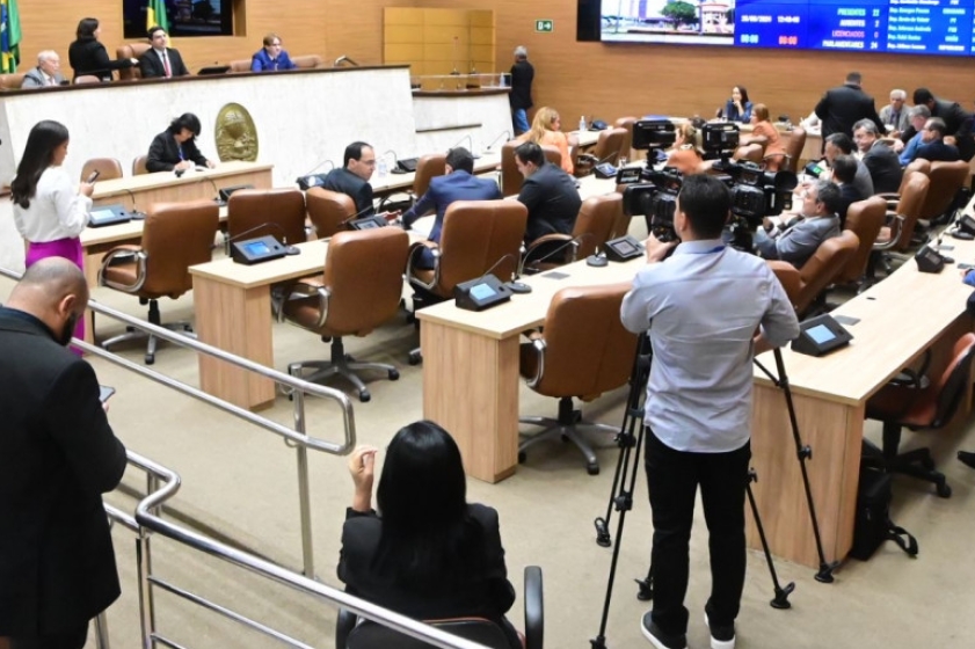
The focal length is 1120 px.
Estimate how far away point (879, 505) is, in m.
4.29
